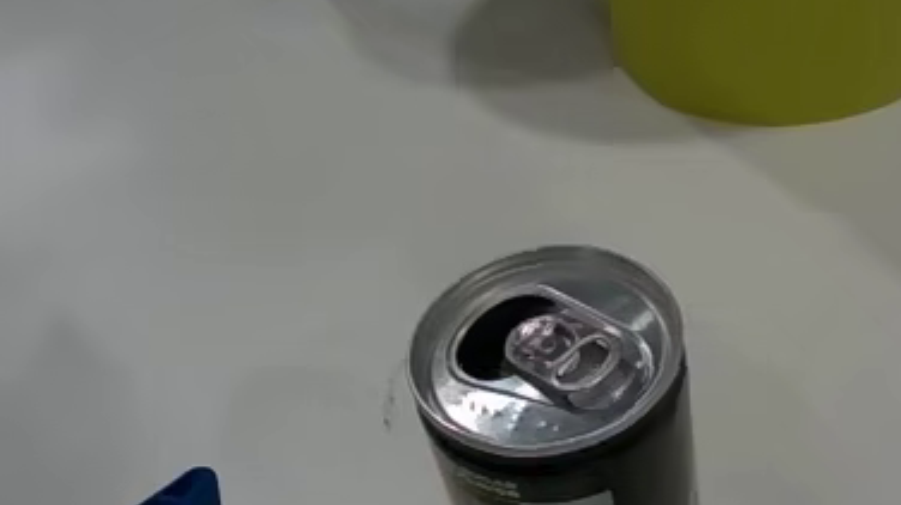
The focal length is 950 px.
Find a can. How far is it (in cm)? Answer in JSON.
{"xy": [561, 417], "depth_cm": 16.5}
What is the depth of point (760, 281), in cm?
32.8
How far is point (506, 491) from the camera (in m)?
0.166
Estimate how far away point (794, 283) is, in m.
0.325
